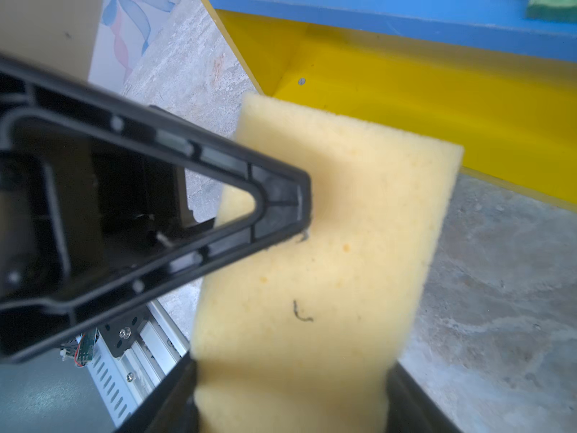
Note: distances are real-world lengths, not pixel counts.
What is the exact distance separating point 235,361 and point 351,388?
3.7cm

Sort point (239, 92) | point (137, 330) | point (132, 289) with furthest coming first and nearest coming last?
1. point (239, 92)
2. point (137, 330)
3. point (132, 289)

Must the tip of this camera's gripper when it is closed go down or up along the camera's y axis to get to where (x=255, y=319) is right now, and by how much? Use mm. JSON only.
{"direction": "up", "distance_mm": 19}

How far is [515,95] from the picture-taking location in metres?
0.22

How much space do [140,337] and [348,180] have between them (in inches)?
14.49

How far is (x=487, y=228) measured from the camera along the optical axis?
217mm

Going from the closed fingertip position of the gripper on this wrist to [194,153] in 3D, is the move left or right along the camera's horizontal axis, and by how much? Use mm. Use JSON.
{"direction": "left", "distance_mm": 21}

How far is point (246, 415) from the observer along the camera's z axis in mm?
77

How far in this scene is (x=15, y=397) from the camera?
14.67 inches

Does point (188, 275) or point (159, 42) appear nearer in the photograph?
point (188, 275)

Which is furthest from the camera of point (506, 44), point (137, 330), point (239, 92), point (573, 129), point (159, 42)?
point (159, 42)

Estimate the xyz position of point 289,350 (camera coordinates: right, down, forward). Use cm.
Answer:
(0.0, 4.0, 7.7)

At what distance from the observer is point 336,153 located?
0.246ft

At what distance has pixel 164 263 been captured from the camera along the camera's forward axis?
0.06 meters

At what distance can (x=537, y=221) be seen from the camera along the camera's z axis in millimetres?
206

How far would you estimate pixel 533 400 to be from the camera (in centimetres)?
18.3

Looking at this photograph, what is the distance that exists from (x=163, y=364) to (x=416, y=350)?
28.6cm

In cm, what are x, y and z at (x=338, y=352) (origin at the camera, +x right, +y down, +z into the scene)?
(1.5, 4.0, 7.6)

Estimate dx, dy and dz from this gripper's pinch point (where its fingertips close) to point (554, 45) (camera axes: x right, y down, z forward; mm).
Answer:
(119, -121, 14)

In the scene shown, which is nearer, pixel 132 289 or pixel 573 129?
pixel 132 289

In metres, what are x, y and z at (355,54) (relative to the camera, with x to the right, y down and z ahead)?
(0.080, -0.180, 0.288)

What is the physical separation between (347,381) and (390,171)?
62 mm

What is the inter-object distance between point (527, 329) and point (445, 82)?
0.22 m

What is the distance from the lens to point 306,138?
7.6 cm

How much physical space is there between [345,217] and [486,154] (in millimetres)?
222

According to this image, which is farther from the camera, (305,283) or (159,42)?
(159,42)

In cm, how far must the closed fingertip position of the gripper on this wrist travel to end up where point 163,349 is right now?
28.1
